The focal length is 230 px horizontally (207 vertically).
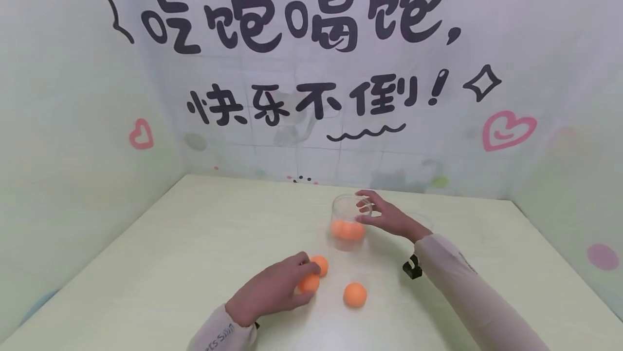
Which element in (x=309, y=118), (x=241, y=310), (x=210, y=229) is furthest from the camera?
(x=309, y=118)

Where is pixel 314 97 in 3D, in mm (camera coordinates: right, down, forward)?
(-13, -204, 564)

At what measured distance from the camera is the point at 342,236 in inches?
19.82

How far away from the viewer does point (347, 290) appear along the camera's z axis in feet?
1.35

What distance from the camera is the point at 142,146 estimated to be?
21.41 inches

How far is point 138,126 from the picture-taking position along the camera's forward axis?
0.53m

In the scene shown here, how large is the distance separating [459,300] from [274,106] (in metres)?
0.56

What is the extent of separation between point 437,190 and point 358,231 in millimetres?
343

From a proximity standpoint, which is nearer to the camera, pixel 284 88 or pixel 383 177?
pixel 284 88

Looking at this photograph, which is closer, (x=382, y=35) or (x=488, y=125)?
(x=382, y=35)

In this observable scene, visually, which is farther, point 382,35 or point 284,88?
point 284,88

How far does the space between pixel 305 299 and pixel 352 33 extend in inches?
21.67

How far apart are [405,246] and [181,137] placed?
67.2 cm

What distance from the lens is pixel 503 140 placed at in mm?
582

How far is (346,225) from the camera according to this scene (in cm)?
49.7

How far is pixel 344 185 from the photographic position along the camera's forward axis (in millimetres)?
714

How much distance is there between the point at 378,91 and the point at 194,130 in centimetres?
50.2

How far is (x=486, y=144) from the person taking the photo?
0.59 m

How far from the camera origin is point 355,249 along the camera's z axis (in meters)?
0.52

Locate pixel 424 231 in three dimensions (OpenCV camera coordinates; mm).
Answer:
(188, 115, 421)

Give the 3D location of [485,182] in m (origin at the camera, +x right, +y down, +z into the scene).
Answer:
(0.473, 0.027, 0.667)

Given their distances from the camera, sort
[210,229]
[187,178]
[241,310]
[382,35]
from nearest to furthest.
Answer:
[241,310] < [382,35] < [210,229] < [187,178]

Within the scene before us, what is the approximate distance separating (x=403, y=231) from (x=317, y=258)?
0.591ft
